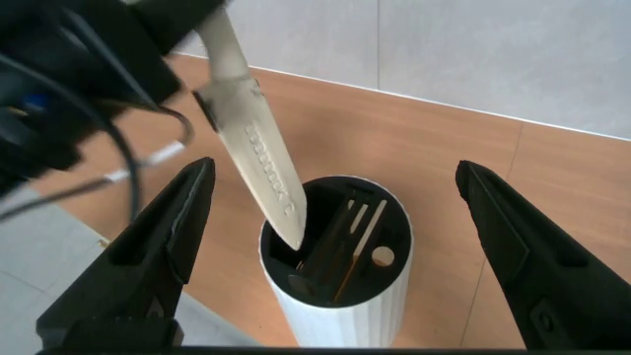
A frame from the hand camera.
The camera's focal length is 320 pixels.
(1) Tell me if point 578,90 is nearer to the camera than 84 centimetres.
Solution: Yes.
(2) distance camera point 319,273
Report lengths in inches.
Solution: 11
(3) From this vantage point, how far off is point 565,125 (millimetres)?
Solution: 614
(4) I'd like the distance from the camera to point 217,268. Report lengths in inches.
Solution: 21
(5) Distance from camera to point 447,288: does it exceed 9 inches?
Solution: Yes.
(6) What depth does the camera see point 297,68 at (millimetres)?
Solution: 869
